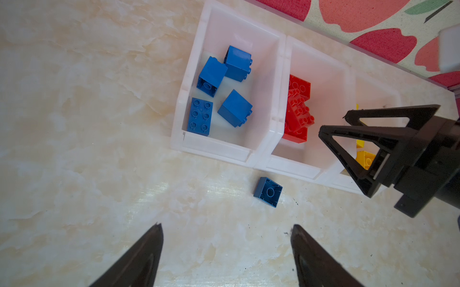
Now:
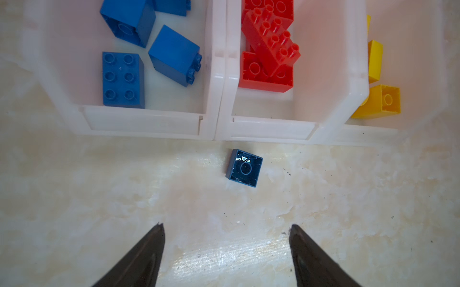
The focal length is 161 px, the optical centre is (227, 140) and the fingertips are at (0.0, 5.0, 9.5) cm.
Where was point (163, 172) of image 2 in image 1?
[210, 184]
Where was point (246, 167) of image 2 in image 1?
[270, 191]
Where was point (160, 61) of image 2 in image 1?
[228, 110]
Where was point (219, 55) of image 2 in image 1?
[273, 119]
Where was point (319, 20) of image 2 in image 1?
[326, 103]
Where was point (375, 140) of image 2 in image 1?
[359, 189]
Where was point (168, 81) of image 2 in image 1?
[224, 122]
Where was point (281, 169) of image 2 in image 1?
[292, 199]
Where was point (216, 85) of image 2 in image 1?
[268, 135]
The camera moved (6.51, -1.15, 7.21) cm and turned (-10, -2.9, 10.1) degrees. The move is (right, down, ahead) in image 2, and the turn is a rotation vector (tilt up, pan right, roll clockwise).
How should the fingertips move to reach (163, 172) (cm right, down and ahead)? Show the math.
Match in image 1: (210, 184)
Lens distortion: small
With the camera's turn undone = (210, 184) rotated by (10, 2.9, -10.1) degrees = (224, 156)
Disparity in x = 224 − 163 = 61 px
Pixels from centre = 224 − 227 = -3 px
Depth = (focal length × move right − pixels from centre × move ahead) / disparity = (161 × 6.51 − (-3) × 7.21) / 61 = (1048.11 − (-21.63)) / 61 = 1069.74 / 61 = 17.5 cm
Right of the camera ≈ -7.0 cm
Down from the camera ≈ 3.2 cm
From the fingertips = (right, down, depth) − fingertips = (-7.0, 3.2, 17.5) − (0.0, 5.0, 9.5) = (-7.0, -1.8, 8.0) cm
If I closed now, would that point be between the fingertips? no
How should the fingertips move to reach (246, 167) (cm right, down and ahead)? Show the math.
Match in image 1: (270, 191)
Lens distortion: small
With the camera's turn undone = (270, 191) rotated by (10, 2.9, -10.1) degrees = (283, 153)
Disparity in x = 283 − 246 = 37 px
Pixels from centre = 283 − 227 = 56 px
Depth = (focal length × move right − pixels from centre × move ahead) / disparity = (161 × 6.51 − 56 × 7.21) / 37 = (1048.11 − 403.76) / 37 = 644.35 / 37 = 17.4 cm
Right of the camera ≈ 2.1 cm
Down from the camera ≈ 2.7 cm
From the fingertips = (right, down, depth) − fingertips = (2.1, 2.7, 17.4) − (0.0, 5.0, 9.5) = (2.1, -2.3, 7.9) cm
If I closed now, would that point be between the fingertips? no
